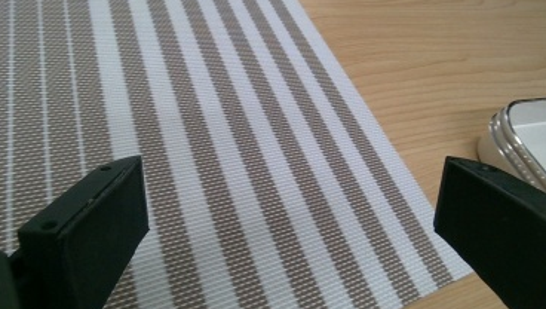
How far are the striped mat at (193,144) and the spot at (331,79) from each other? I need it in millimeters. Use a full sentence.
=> Going straight from the striped mat at (193,144) to the spot at (331,79) covers 105 mm.
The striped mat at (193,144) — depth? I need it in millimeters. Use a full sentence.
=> The camera is separated from the striped mat at (193,144) by 153 mm.
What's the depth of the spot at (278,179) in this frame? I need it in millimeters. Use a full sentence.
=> Looking through the camera, the spot at (278,179) is about 157 mm away.
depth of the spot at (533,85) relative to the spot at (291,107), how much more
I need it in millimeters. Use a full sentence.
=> Subtracting the depth of the spot at (291,107) from that of the spot at (533,85) gives 112 mm.
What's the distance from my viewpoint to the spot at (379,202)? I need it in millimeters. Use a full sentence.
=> Seen from the camera, the spot at (379,202) lies at a depth of 166 mm.
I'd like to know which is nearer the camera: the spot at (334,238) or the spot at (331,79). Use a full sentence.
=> Of the spot at (331,79) and the spot at (334,238), the one nearer the lens is the spot at (334,238).
